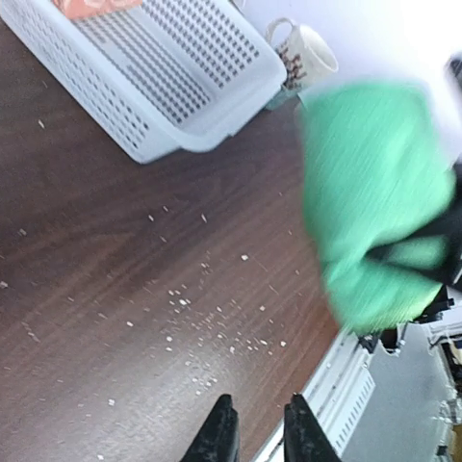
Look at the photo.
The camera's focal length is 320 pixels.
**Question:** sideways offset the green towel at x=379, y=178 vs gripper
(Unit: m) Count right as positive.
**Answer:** 0.059

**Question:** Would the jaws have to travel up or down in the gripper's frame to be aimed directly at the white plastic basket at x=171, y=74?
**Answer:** up

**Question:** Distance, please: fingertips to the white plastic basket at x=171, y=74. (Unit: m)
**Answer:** 0.430

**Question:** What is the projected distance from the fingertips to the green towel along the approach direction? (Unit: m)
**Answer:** 0.089

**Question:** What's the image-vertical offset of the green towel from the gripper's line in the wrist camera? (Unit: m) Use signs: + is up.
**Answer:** 0.052

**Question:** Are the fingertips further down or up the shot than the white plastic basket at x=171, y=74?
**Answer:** down

